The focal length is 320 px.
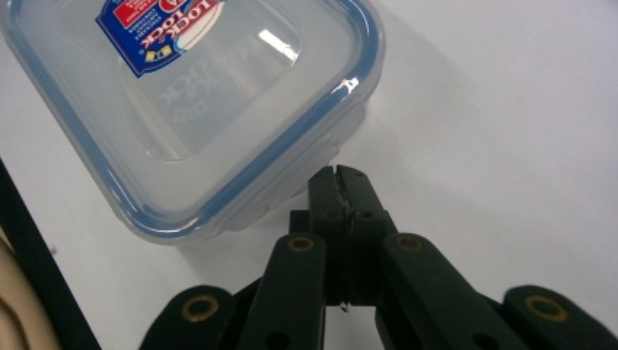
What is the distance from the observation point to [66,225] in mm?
152

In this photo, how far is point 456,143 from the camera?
0.426ft

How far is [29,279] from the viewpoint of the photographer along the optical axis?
0.491 feet

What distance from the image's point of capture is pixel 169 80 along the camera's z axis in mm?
95

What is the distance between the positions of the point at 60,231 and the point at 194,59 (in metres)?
0.121

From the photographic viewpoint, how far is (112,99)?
98mm

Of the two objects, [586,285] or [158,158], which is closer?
[158,158]

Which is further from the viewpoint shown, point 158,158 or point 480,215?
point 480,215

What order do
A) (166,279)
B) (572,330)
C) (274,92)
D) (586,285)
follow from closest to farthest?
(572,330)
(274,92)
(586,285)
(166,279)

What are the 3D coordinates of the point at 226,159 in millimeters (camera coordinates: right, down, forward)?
(-23, -4, 88)

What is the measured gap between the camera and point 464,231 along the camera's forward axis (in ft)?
0.405

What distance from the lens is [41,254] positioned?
0.151m

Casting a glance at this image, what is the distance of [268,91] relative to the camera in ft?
0.293

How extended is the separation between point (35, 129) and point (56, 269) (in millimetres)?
75

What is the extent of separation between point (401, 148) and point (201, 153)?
82 mm

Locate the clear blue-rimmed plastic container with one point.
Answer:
[190, 110]

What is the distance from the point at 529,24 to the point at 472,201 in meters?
0.080

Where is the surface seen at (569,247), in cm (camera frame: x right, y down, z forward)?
(9.7, 2.7, 11.7)
